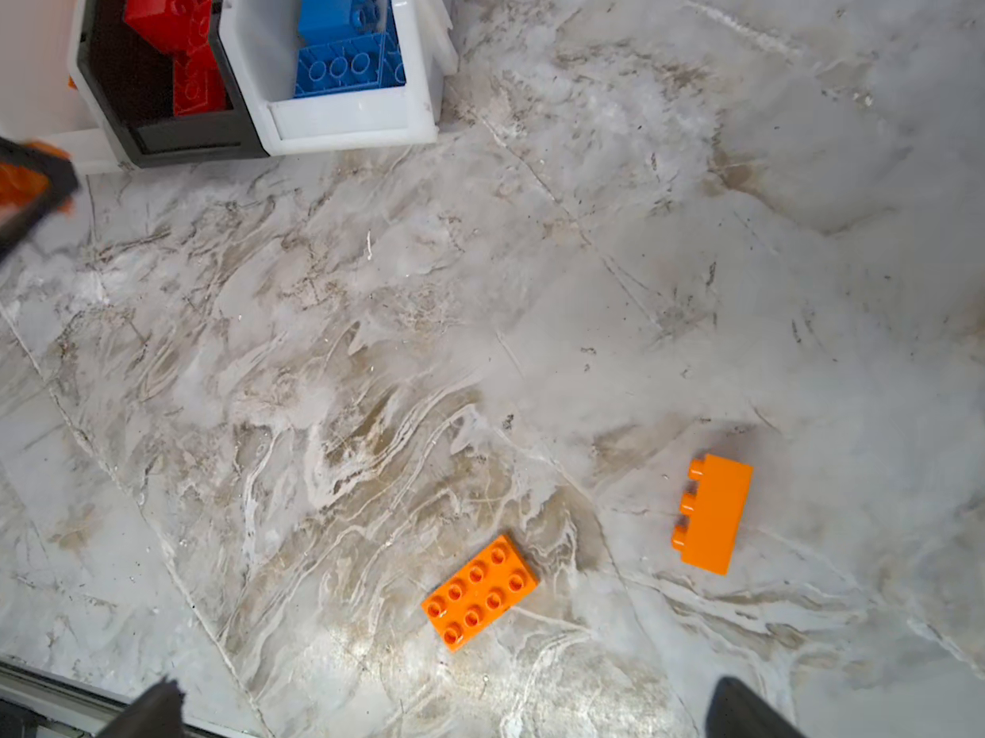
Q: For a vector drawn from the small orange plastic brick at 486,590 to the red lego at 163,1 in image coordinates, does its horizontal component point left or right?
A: left
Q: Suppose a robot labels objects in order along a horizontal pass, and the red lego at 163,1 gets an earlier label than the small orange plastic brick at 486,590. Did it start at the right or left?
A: left
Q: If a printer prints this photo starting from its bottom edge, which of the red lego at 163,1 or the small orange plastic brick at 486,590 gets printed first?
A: the small orange plastic brick
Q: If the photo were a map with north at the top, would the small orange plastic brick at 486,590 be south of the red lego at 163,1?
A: yes
